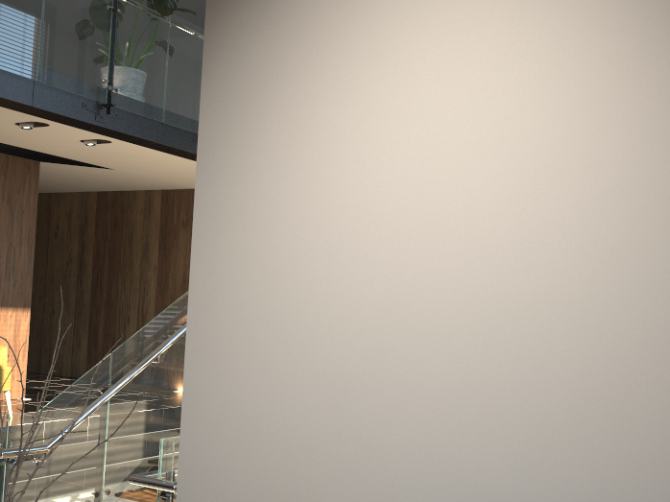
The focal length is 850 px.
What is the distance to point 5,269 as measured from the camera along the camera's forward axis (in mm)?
9247

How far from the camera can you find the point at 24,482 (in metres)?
4.64

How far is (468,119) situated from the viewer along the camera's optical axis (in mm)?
1417

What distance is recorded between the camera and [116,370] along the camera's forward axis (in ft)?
17.3

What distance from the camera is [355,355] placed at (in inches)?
58.3

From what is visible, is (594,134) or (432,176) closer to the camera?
(594,134)

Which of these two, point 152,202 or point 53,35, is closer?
point 53,35

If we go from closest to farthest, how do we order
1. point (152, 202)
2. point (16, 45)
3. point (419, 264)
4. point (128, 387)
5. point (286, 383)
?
point (419, 264) < point (286, 383) < point (128, 387) < point (16, 45) < point (152, 202)

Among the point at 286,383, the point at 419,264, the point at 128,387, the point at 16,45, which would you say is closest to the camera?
the point at 419,264

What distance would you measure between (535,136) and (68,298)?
11.7m

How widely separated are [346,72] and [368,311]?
1.41ft

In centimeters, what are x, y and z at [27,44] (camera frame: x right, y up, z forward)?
(-239, 160, 661)

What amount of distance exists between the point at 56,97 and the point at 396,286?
20.1ft

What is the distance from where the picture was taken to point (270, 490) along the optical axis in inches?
60.7

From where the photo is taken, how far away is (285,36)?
1.61m

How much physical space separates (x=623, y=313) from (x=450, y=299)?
0.90 feet

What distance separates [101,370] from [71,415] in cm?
34

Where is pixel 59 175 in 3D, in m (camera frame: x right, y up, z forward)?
(-3.47, 0.95, 10.69)

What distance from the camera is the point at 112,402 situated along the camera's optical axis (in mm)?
5235

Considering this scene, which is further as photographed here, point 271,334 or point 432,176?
point 271,334

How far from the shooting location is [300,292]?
1547 mm

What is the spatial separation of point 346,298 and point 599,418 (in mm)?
470

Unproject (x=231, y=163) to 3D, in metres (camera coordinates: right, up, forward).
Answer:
(-0.20, 0.17, 1.65)
